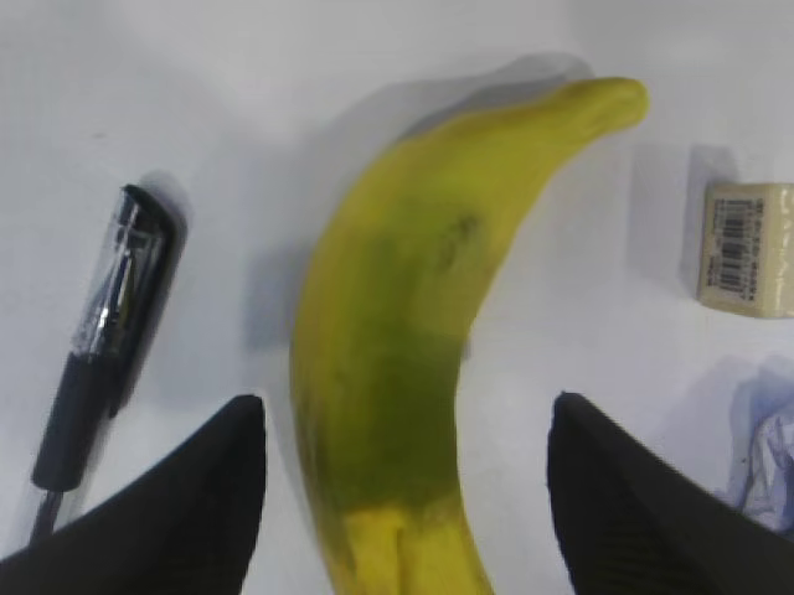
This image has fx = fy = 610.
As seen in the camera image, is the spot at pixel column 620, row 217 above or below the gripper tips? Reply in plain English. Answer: The spot at pixel column 620, row 217 appears above the gripper tips in the camera image.
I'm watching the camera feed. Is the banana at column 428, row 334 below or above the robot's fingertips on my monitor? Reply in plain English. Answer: In the picture, the banana at column 428, row 334 is above the robot's fingertips.
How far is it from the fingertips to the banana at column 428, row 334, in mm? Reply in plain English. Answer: The banana at column 428, row 334 is located 23 millimetres from the end effector's fingertips.
